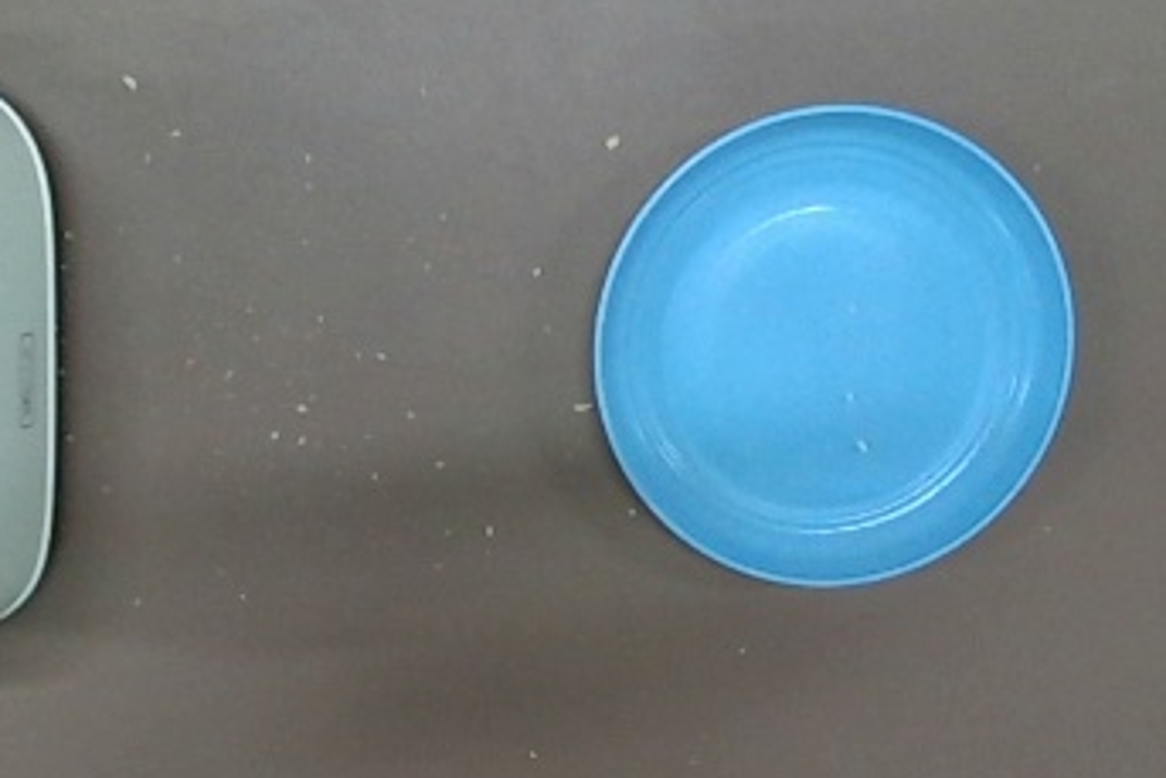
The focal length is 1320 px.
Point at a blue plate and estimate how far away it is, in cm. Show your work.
Position in the image: (834, 321)
Endpoints: (596, 346), (1072, 346)
Apparent size = 1072 − 596 = 476 px
Actual size ≈ 19.9 cm
Depth = focal length × actual size / apparent size = 1320 × 19.9 / 476 = 55.2 cm
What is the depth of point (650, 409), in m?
0.557
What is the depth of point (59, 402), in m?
0.559
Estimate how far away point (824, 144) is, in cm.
53.3
